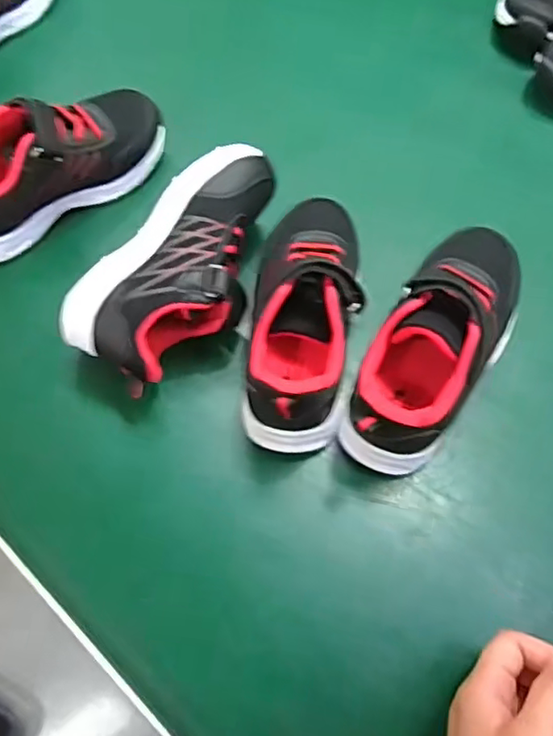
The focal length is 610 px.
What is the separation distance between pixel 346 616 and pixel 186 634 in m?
0.101

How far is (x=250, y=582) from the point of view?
1.257 feet

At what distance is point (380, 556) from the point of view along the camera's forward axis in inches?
15.34

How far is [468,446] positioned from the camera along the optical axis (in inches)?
16.48

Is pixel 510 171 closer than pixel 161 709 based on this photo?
No

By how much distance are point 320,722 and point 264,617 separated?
0.225ft

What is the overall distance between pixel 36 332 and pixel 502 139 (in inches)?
16.63

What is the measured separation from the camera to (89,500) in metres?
0.394

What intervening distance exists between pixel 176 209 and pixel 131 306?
75 mm

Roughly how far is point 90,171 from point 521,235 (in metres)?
0.341

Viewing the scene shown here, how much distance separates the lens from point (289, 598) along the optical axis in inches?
14.97

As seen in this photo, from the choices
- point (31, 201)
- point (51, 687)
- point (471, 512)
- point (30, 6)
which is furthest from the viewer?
point (30, 6)

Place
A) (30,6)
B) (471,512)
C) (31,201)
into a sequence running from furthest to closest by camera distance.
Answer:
(30,6) → (31,201) → (471,512)

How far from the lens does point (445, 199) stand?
536 millimetres

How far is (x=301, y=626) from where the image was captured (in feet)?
1.220

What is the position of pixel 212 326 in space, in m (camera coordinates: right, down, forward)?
(-0.046, -0.029, 0.435)

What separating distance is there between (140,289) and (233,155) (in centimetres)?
11.7

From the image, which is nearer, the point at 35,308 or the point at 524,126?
the point at 35,308

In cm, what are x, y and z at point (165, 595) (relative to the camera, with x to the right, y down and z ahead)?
(-7.1, 14.5, 37.1)

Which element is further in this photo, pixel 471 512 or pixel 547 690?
pixel 471 512

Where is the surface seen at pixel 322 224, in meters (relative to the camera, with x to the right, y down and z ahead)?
(0.033, -0.102, 0.453)

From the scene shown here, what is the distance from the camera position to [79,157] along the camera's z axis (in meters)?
0.460

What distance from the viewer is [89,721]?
0.325 metres
